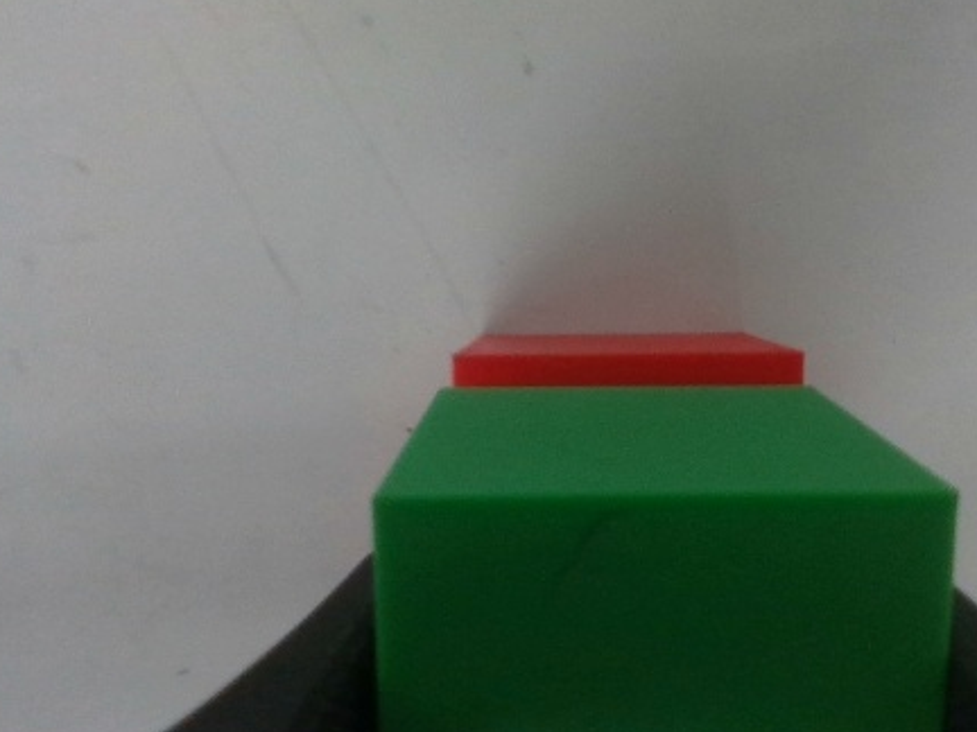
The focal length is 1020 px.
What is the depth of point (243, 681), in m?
0.089
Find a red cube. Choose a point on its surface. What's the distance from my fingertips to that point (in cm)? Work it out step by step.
Where the fingertips would meet: pixel (638, 645), depth ≈ 11.9 cm
Red cube: pixel (627, 362), depth ≈ 17.7 cm
Ahead = object depth - fingertip depth = 17.7 - 11.9 = 5.8 cm
Right of the fingertips ≈ 0.1 cm
Down from the fingertips ≈ -3.3 cm
Total distance = √(ahead² + right² + down²) = √(5.8² + 0.1² + (-3.3)²) = 6.7 cm
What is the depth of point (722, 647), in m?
0.098
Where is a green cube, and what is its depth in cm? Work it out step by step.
Pixel: (666, 590)
Edges: (376, 584), (950, 584)
Apparent size = 950 - 376 = 574 px
Real size ≈ 5.5 cm
Depth = focal length · real size / apparent size = 1020 · 5.5 / 574 = 9.8 cm
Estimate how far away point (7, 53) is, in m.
0.182
